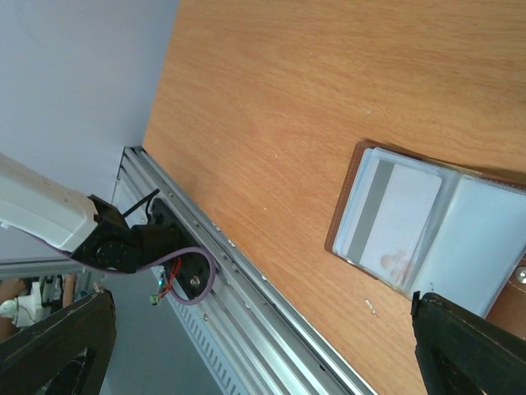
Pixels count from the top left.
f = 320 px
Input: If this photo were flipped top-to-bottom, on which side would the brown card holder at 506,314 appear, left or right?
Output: right
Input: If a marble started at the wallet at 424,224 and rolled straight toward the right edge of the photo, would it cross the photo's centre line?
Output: no
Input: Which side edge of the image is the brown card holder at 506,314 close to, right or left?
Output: right
